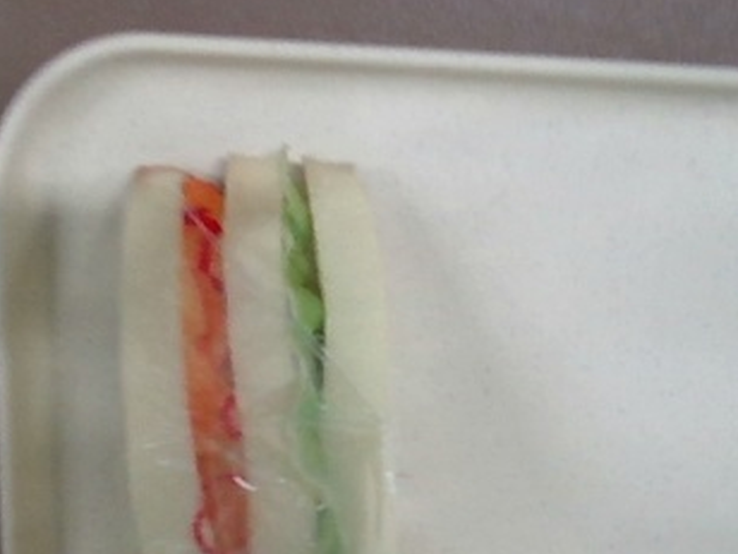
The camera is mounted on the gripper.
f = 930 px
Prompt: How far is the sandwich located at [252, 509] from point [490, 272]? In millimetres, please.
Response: About 90mm.

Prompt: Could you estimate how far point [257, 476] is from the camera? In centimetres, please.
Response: About 14.6cm.

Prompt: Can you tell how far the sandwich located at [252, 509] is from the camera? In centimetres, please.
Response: About 14.5cm.

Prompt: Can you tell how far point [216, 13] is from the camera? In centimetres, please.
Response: About 20.2cm.

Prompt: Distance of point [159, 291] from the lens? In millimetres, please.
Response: About 162mm.

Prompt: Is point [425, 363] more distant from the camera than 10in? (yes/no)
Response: No.

